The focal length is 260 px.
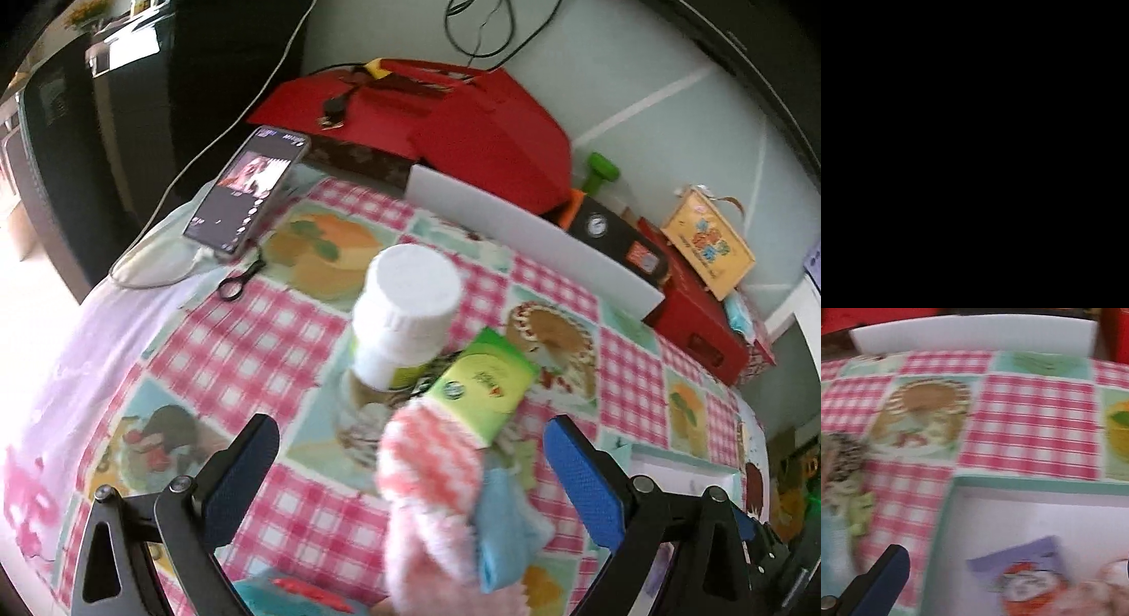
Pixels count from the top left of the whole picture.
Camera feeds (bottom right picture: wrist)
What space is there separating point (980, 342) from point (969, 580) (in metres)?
0.312

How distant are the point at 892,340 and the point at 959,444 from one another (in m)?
0.269

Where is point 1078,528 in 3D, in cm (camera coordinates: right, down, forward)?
(7.5, 4.9, 17.6)

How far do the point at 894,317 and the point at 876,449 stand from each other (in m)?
0.244

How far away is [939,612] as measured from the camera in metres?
0.160

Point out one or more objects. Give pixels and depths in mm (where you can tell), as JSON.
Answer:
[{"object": "purple tissue pack", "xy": [1038, 604]}, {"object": "mint-rimmed white tray", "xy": [1096, 489], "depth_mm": 169}, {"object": "white bin", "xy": [973, 333], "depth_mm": 345}]

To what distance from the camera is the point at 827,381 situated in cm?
35.4

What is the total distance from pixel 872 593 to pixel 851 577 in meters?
0.116

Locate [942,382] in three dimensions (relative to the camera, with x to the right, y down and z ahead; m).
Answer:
(-0.039, -0.090, 0.292)

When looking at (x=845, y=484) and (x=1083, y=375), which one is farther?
(x=1083, y=375)

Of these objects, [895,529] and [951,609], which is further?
[895,529]

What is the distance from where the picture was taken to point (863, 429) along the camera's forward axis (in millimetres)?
281

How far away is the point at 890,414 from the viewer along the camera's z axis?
0.934 feet

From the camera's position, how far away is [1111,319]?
1.152 ft

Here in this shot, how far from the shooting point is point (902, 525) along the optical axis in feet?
0.678

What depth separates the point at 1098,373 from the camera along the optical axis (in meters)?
0.265

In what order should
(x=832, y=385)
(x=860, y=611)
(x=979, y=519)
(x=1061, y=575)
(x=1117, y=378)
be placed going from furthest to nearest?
1. (x=832, y=385)
2. (x=1117, y=378)
3. (x=979, y=519)
4. (x=1061, y=575)
5. (x=860, y=611)

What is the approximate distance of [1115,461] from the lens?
204mm
